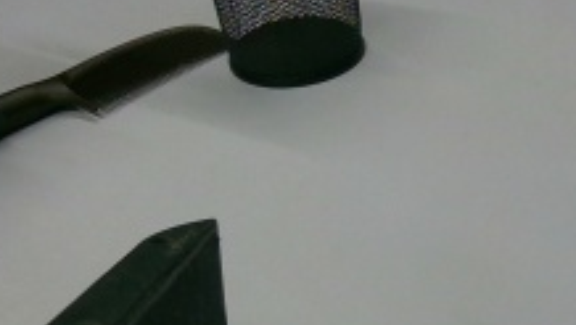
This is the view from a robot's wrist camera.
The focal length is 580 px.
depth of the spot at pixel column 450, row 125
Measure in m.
Around 0.278 m
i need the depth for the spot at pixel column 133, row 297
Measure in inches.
Around 2.8 in
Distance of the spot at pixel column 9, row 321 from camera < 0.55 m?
Yes
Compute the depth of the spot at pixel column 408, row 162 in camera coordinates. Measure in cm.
Around 26.1 cm
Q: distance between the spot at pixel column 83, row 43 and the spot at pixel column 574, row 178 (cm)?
Around 33.7 cm
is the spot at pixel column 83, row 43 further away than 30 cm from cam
Yes
